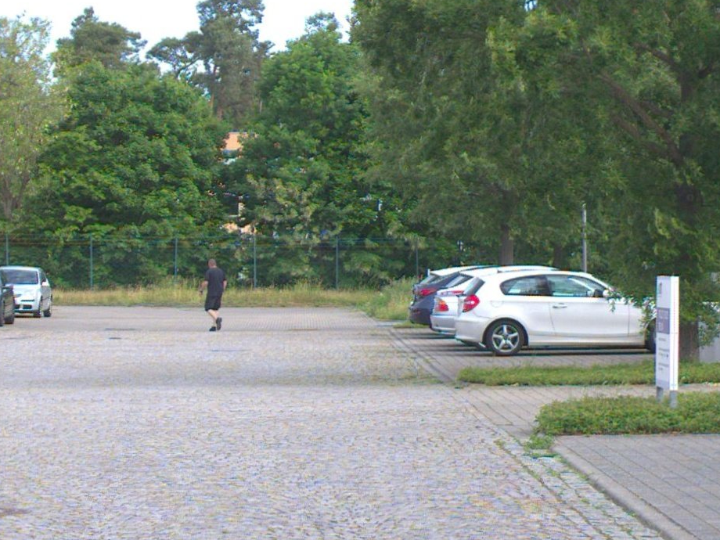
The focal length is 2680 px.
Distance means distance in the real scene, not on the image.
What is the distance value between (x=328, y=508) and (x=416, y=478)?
2282 mm

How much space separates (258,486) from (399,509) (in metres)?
1.86

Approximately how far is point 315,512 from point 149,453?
5.40 m

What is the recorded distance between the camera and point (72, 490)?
730 inches

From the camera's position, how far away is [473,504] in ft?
56.3

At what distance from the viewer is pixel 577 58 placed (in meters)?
31.6

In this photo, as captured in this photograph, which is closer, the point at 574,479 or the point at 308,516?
the point at 308,516

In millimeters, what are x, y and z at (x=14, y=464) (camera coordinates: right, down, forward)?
(-2722, 1522, 21106)

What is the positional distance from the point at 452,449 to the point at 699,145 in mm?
13007

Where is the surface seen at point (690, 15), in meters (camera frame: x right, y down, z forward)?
(4.09, -3.13, 33.30)

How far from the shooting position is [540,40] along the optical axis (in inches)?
1240

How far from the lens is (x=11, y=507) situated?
17376 mm

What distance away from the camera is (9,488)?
18571 mm

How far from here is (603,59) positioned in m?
33.2

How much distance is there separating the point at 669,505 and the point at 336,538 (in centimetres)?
275

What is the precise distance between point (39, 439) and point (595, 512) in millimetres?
8446

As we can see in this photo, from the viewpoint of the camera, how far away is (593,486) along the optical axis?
18508 millimetres

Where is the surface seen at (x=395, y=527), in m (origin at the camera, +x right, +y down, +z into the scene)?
(0.21, 1.50, 15.70)

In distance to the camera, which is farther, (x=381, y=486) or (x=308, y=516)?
(x=381, y=486)

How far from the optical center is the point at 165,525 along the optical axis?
15973 millimetres
